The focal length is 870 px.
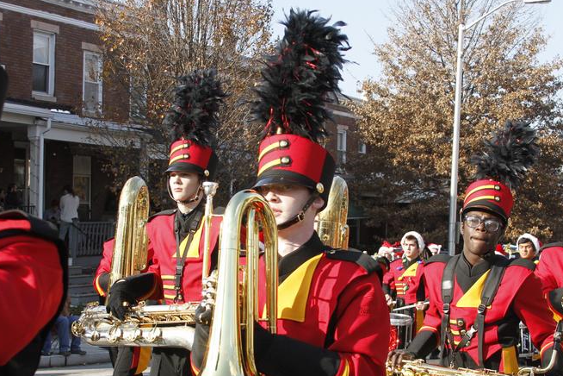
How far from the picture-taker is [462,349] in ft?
16.9

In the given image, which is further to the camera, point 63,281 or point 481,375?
point 481,375

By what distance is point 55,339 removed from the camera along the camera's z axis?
47.1ft

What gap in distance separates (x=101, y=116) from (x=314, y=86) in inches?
731

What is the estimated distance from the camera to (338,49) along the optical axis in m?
3.86

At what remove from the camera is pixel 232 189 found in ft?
64.6

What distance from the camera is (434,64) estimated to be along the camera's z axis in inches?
1280

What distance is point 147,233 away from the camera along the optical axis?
20.9 feet

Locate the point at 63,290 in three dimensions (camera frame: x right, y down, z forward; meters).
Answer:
(-0.65, 0.30, 2.60)

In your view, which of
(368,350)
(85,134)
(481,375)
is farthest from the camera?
(85,134)

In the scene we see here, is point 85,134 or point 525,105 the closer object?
point 85,134

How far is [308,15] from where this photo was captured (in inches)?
152

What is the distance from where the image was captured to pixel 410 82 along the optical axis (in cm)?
3258

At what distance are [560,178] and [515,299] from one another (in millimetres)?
28216

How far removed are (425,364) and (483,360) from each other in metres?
0.34

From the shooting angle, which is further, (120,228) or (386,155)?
(386,155)

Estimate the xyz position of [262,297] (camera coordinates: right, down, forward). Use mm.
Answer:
(-78, 441, 3531)

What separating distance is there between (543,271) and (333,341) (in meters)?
3.66

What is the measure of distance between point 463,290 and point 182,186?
7.38 ft

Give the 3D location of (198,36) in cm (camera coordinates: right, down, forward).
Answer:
(-187, -341, 1989)

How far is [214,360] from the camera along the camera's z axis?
2801 mm

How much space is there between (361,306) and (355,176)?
98.6ft

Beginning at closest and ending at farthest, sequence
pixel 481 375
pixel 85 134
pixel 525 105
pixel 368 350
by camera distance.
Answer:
pixel 368 350
pixel 481 375
pixel 85 134
pixel 525 105
